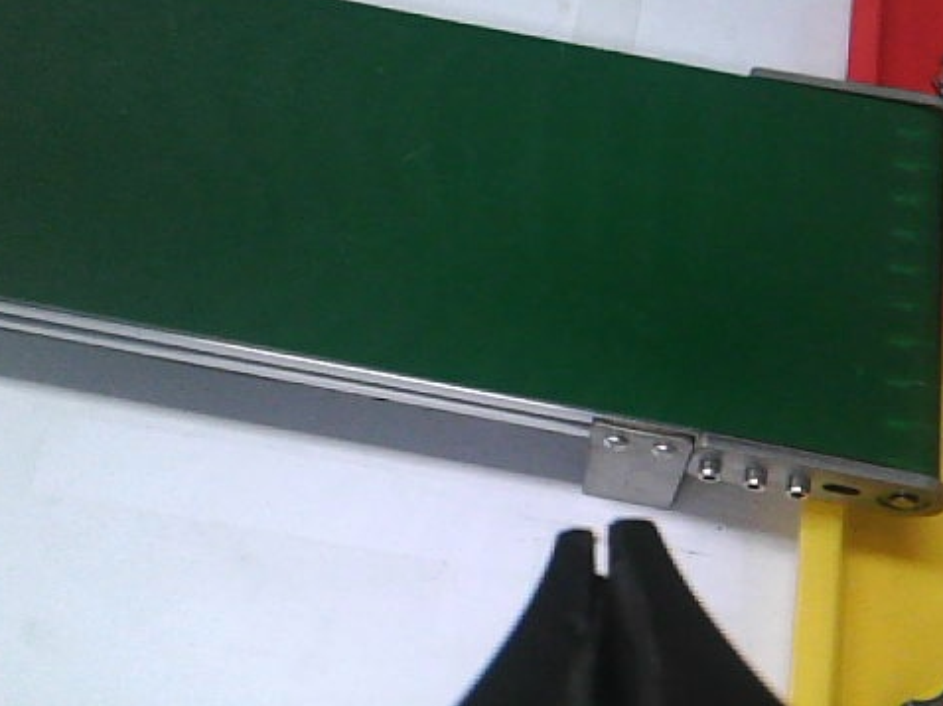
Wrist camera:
Of the yellow tray located at column 841, row 677 and the red tray located at column 900, row 4, the one the claw is nearest to is the yellow tray.
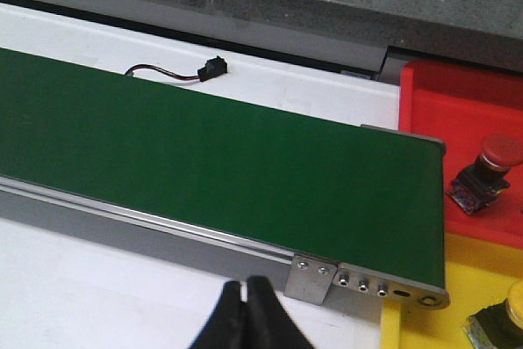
Of the yellow button located at column 509, row 324 and the red button located at column 495, row 161, the one the claw is nearest to is the yellow button.
